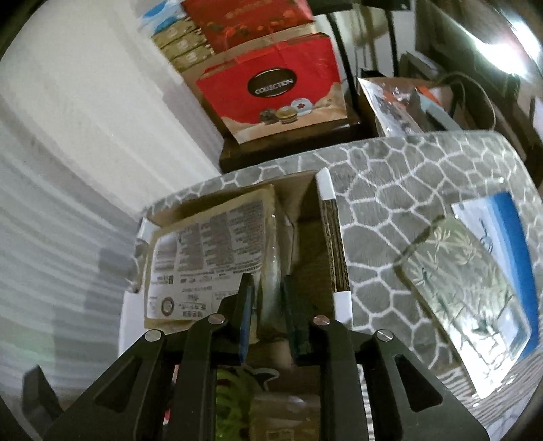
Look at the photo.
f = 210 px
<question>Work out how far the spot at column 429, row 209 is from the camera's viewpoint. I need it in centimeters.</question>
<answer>Roughly 14.6 centimeters</answer>
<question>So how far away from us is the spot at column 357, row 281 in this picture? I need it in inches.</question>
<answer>Roughly 5.8 inches</answer>
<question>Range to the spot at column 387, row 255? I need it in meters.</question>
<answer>Roughly 0.146 meters</answer>
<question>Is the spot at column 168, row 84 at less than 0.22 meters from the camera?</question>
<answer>No</answer>
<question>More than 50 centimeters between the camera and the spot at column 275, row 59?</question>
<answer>No</answer>
